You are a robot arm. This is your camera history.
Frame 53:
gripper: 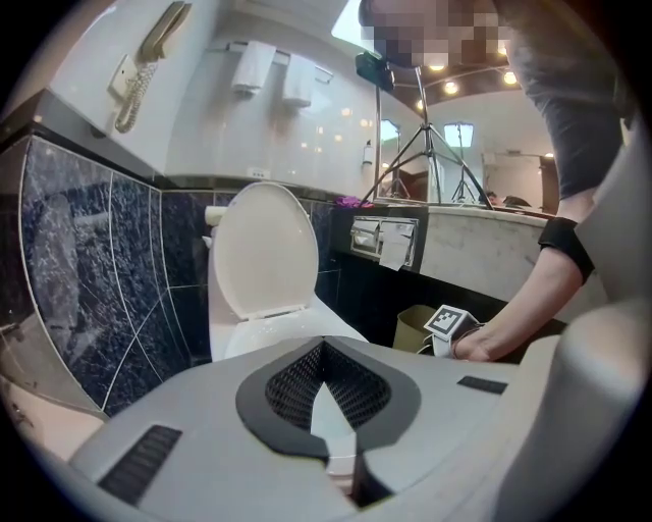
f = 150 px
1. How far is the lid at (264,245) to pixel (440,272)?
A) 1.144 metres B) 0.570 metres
B)
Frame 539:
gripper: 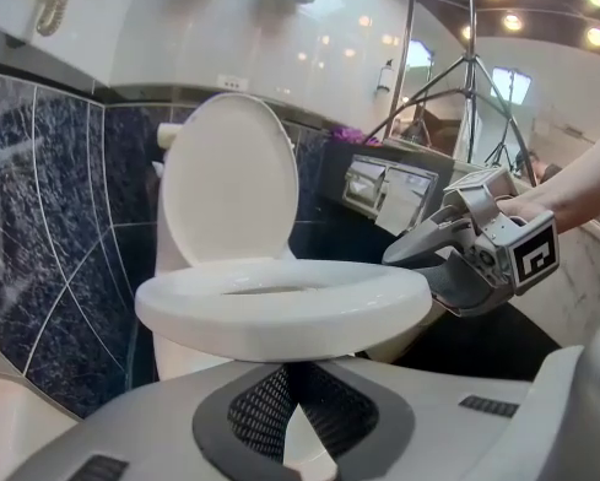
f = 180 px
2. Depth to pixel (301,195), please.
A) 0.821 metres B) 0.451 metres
A)
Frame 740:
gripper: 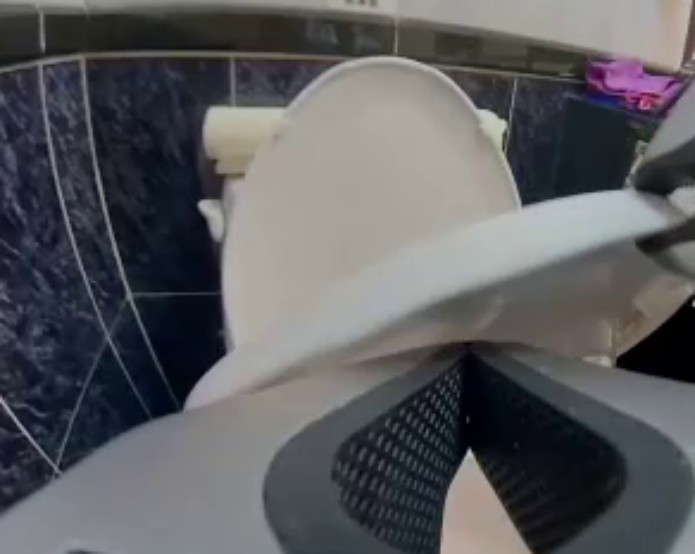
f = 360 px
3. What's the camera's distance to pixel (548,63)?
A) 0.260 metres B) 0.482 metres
B)
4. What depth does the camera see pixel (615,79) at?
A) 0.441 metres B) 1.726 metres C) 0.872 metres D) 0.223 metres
A)
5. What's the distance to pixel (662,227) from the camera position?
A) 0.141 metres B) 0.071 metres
B)
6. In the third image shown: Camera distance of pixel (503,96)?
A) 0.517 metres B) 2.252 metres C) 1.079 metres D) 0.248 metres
A)
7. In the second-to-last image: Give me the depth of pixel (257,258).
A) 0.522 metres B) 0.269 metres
A)
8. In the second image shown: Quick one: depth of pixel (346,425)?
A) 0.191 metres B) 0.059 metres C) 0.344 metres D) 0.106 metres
B)
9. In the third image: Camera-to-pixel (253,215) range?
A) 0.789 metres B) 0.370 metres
B)
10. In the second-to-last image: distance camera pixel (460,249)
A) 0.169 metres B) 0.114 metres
A)
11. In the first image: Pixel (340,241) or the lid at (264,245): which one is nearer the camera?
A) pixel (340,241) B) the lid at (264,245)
B)
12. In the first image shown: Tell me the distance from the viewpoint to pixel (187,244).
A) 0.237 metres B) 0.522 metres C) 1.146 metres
B)
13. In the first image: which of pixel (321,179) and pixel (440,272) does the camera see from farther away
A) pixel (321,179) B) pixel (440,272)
A)
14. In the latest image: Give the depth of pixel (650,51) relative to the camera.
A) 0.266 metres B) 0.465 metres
B)
